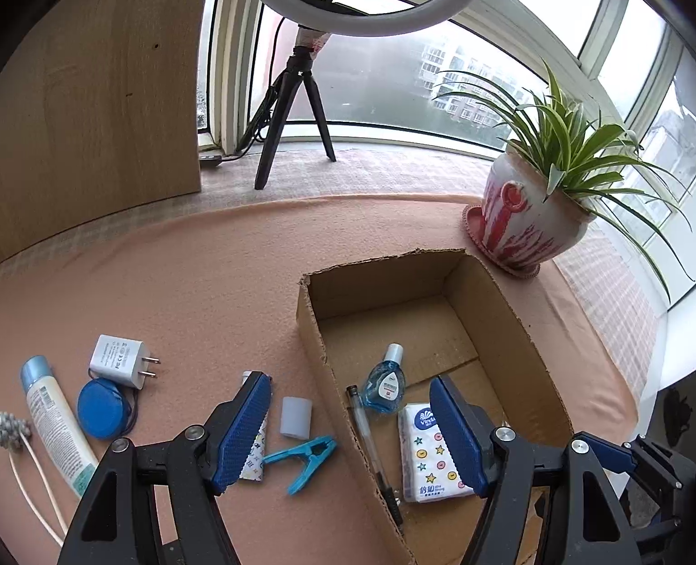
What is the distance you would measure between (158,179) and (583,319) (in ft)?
2.19

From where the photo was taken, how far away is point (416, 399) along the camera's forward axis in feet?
0.70

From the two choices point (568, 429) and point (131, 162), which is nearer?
point (568, 429)

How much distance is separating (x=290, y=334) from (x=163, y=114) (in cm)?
29.3

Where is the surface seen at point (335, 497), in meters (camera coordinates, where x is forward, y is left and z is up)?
(0.157, 0.009, -0.153)

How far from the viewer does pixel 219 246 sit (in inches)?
10.61

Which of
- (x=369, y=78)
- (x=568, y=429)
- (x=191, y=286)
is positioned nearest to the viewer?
(x=568, y=429)

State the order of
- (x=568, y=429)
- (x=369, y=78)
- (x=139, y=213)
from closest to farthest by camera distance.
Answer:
(x=568, y=429) → (x=139, y=213) → (x=369, y=78)

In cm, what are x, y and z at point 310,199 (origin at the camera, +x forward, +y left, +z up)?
(34.0, 4.7, 10.5)

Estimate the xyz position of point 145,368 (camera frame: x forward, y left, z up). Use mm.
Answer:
(174, 163, -66)

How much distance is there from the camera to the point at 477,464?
2.37 inches

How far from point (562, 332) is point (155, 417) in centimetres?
48.3

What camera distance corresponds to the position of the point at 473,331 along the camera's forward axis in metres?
0.26

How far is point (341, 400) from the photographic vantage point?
14.2cm

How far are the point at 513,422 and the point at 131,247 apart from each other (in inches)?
17.32

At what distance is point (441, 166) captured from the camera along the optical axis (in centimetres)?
52.2

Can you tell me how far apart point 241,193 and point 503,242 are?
13.69 inches

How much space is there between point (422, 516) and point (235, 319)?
22.3 centimetres

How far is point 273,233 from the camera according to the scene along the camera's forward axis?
296 mm

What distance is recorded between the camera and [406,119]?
20.57 inches

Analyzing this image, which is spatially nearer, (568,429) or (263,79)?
(568,429)

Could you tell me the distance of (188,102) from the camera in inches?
9.23

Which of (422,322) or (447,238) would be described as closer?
(422,322)
